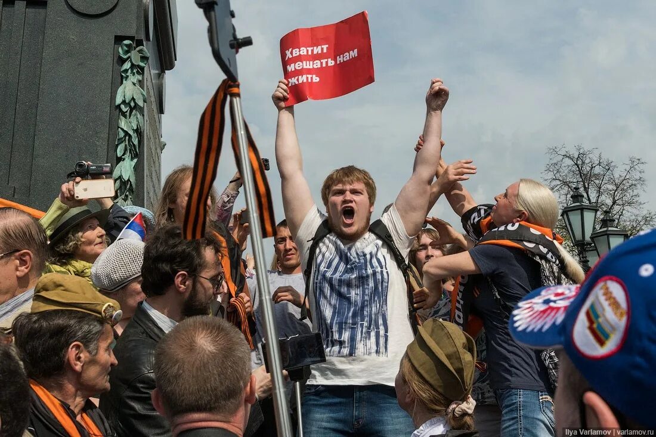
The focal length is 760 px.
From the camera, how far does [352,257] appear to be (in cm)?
394

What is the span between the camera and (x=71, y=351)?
2.99m

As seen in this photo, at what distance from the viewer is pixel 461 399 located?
3.04 meters

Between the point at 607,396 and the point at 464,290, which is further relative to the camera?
the point at 464,290

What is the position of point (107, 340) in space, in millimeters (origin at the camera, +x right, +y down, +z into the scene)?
(-904, 500, 3127)

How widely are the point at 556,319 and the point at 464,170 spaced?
320cm

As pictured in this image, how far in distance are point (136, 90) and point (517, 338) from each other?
20.7ft

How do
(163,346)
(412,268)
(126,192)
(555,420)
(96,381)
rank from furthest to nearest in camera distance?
(126,192)
(412,268)
(96,381)
(163,346)
(555,420)

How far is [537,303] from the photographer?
4.53 ft

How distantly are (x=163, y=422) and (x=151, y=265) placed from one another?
83 cm

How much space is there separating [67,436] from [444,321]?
1551 millimetres

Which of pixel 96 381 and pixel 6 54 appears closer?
pixel 96 381

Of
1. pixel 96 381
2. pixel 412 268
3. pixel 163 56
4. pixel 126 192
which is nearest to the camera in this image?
pixel 96 381

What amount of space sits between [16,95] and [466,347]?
5527 millimetres

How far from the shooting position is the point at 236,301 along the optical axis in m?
4.23

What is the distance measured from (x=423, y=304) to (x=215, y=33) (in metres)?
2.45

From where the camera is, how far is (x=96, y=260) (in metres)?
4.23

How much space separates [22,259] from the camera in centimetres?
360

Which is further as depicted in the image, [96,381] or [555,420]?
[96,381]

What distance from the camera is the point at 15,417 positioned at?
1889 millimetres

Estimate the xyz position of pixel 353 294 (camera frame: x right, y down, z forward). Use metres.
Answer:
(0.13, 0.38, 3.82)

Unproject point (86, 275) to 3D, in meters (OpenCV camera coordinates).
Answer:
(-1.45, 0.34, 4.58)

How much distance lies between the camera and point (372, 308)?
3.80 meters
